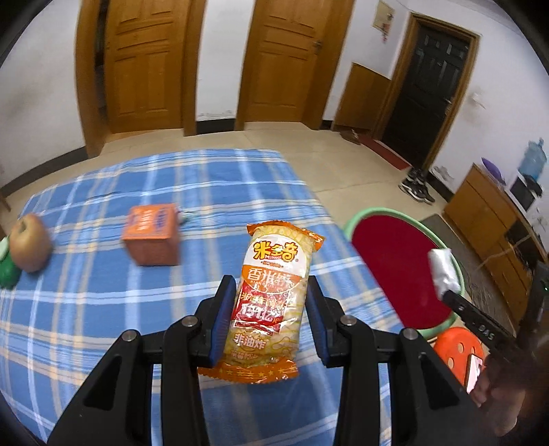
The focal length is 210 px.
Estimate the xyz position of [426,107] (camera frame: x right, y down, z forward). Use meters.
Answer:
(1.829, -1.409, 1.691)

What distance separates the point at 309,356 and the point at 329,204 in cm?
114.4

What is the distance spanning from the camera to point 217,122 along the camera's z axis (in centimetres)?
161.5

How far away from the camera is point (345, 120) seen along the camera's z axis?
2177 mm

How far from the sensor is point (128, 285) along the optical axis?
0.166 meters

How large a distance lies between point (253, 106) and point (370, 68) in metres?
1.458

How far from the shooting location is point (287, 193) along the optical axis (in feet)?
0.987

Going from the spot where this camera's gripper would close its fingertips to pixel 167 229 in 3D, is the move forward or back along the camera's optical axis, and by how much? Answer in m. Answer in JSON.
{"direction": "forward", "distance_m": 0.039}

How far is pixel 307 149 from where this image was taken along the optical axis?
171.8cm

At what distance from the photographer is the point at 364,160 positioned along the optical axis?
1828mm

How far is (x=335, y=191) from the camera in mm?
1337

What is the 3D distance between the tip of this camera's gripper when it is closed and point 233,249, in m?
0.102

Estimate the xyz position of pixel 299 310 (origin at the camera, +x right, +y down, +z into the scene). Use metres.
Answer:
(0.015, 0.044, 0.105)

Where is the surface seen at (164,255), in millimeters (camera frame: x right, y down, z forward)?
(-100, 26, 178)

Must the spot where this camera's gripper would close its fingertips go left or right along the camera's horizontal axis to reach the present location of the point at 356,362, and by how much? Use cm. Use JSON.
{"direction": "right", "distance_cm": 2.8}

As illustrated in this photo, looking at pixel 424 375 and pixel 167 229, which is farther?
pixel 167 229

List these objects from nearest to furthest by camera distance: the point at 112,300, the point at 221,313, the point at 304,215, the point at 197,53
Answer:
1. the point at 221,313
2. the point at 112,300
3. the point at 304,215
4. the point at 197,53

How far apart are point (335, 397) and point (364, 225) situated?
0.913 ft

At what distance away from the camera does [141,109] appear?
1422 millimetres

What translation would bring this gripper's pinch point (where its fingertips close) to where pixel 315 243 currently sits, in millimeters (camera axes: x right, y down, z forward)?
(28, -25, 1)

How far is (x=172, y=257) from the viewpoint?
0.602 feet

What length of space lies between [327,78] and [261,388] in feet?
7.633

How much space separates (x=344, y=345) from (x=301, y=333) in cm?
11.5

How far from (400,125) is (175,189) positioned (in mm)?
2885

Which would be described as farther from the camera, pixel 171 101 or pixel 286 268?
pixel 171 101

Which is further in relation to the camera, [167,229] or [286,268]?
[167,229]

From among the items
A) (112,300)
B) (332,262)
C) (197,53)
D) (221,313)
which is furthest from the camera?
(197,53)
